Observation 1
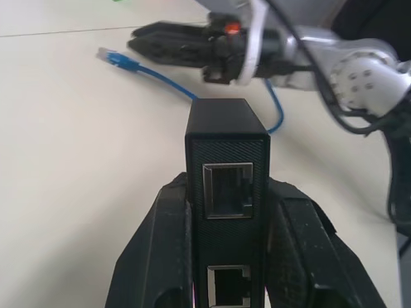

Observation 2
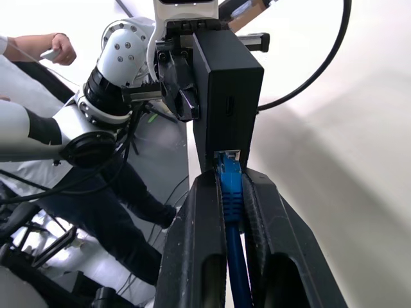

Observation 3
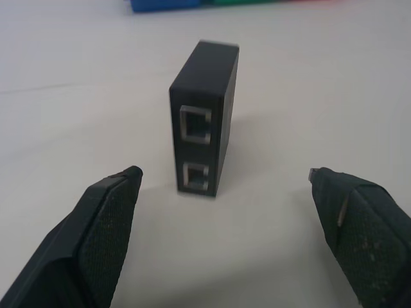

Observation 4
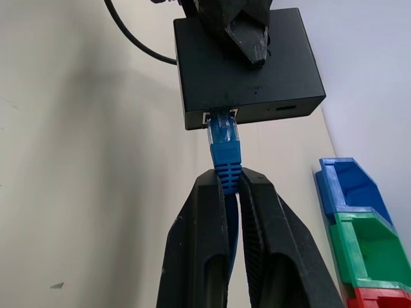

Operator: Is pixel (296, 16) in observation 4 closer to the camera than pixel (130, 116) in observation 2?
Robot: yes
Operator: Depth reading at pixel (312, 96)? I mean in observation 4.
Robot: approximately 104mm
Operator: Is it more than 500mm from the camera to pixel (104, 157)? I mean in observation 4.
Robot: no
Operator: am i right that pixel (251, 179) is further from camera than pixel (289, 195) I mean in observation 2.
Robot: no
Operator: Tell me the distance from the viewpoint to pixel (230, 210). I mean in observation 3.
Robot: approximately 111mm
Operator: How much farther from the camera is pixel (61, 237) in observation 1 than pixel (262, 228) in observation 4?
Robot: 121mm
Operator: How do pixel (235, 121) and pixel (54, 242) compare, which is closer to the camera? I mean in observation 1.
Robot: pixel (235, 121)
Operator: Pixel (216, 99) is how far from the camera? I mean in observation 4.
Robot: approximately 101mm
